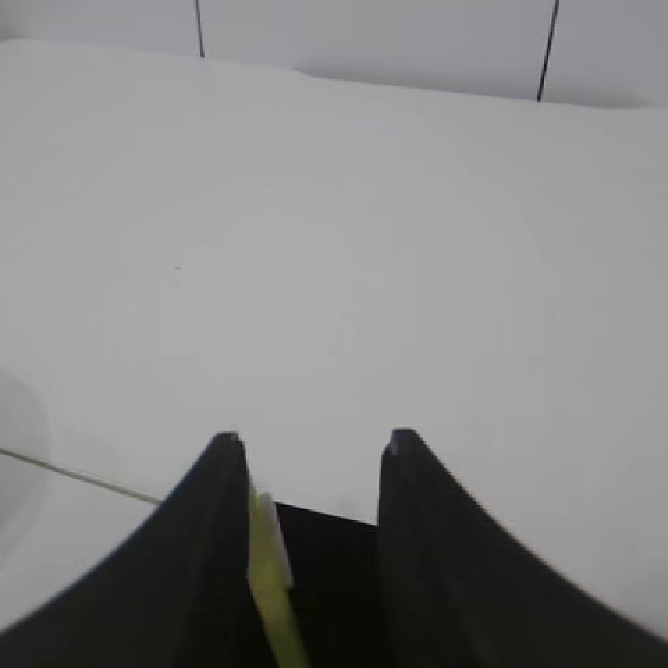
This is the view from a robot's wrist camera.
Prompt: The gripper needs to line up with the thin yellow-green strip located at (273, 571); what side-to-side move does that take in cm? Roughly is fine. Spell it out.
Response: Left one centimetre.

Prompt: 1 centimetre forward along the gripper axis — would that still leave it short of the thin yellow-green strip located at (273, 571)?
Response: Yes.

